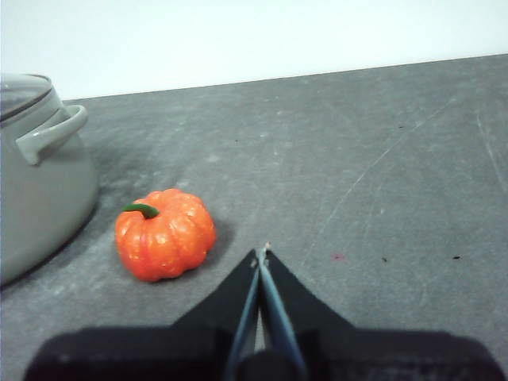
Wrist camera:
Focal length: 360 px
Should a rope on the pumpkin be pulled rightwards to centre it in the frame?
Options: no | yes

yes

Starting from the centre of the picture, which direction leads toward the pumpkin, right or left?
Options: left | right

left

